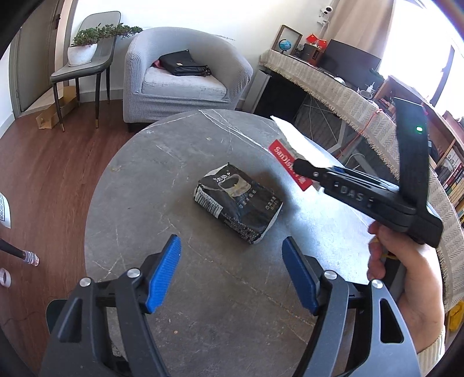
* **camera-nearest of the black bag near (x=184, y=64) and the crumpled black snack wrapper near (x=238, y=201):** crumpled black snack wrapper
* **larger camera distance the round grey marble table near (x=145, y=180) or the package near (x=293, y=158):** package
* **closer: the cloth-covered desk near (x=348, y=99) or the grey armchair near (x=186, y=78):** cloth-covered desk
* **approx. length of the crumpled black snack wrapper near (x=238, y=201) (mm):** 78
